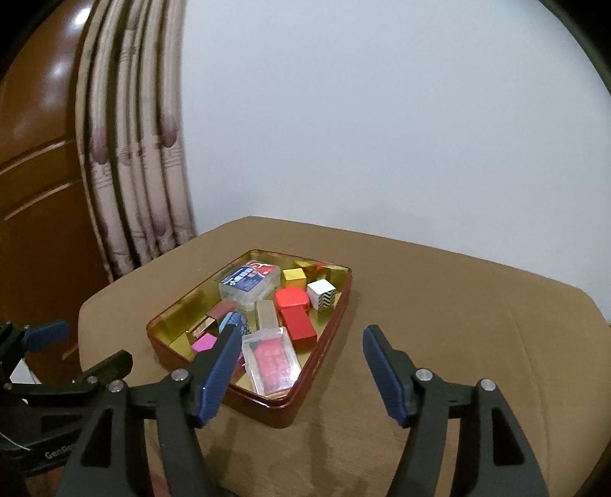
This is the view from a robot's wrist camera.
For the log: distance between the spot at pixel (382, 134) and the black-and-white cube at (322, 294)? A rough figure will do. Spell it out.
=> forty-three centimetres
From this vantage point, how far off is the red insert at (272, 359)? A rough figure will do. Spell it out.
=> twenty-three centimetres
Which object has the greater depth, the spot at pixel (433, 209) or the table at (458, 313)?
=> the spot at pixel (433, 209)
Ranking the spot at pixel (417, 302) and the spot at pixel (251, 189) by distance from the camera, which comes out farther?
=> the spot at pixel (251, 189)
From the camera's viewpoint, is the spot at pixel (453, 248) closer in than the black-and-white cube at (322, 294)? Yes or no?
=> no
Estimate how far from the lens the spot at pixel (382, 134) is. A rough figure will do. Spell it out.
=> fifty centimetres
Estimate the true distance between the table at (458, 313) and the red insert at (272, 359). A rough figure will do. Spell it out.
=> thirty centimetres
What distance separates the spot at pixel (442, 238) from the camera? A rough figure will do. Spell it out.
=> fifty-three centimetres
